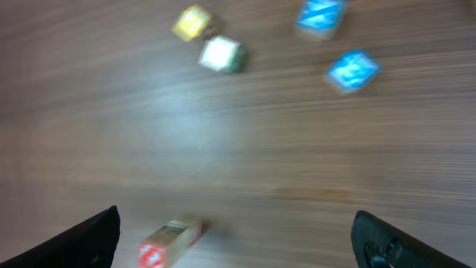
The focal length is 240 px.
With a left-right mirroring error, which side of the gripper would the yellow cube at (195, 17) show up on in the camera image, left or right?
right
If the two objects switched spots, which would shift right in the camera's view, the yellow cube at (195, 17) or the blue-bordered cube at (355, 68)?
the yellow cube
